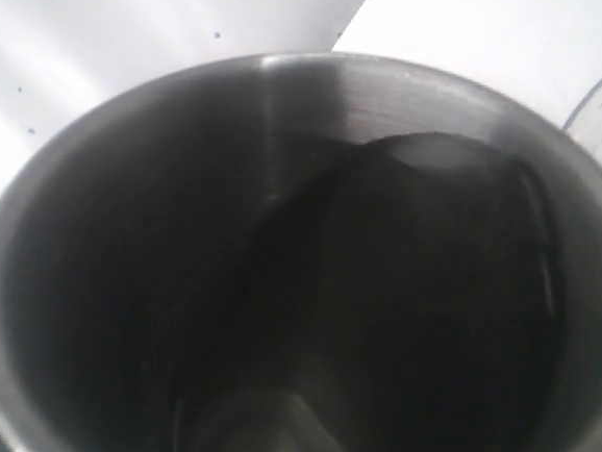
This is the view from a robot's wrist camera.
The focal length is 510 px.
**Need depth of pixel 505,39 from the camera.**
Close to 15.1 in.

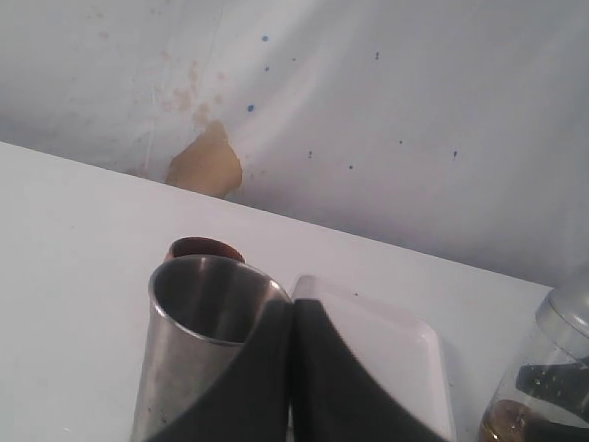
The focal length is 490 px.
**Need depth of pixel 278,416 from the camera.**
Close to 2.8 in.

